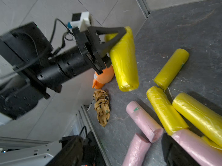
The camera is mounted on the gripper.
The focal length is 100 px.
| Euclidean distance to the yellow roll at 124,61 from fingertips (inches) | 5 |
